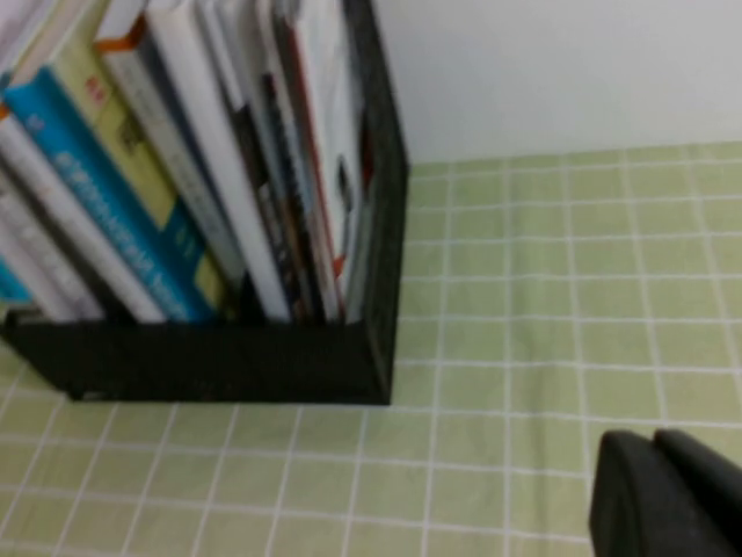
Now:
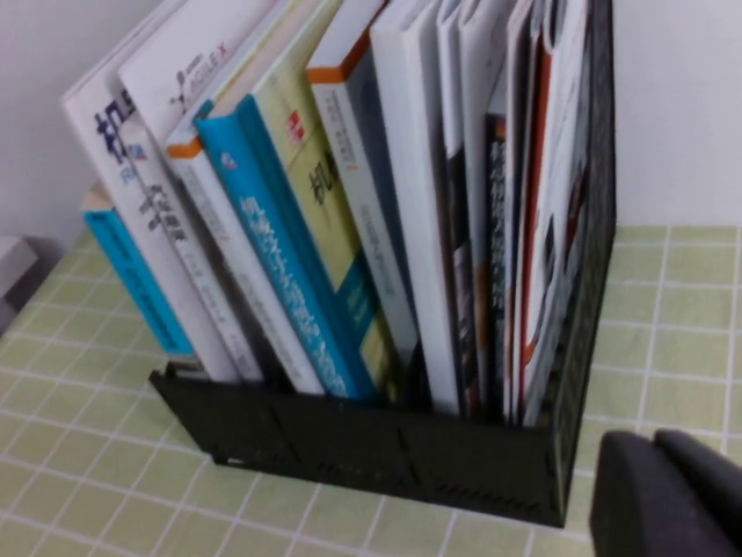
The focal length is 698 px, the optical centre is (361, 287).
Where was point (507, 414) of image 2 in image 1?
[329, 318]
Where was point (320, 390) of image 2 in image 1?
[161, 318]
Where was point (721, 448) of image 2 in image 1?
[506, 329]
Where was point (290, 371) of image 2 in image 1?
[129, 305]
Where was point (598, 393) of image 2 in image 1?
[406, 302]
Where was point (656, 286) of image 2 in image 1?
[445, 210]
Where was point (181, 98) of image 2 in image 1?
out of view
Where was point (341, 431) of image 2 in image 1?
[184, 356]
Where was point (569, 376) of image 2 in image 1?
[377, 286]
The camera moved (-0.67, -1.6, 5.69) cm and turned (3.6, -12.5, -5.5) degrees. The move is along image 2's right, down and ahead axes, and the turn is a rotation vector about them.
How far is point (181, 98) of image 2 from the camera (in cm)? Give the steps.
In image 1: out of view, so can't triangulate
Depth by eye ~ 32.2 cm
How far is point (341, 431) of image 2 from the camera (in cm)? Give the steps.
In image 1: (184, 356)
Lens distortion: small
With the camera's turn undone = (184, 356) rotated by (-3.6, 12.5, 5.5) degrees = (331, 388)
Parallax in y = 388 - 431 = -43 px
Pixels from centre = 388 - 287 = 101 px
Depth = (focal length * move down - pixels from centre * move ahead) / parallax = (698 * (-1.6) - 101 * 5.69) / (-43) = (-1116.8 - 574.69) / (-43) = -1691.49 / (-43) = 39.3 cm
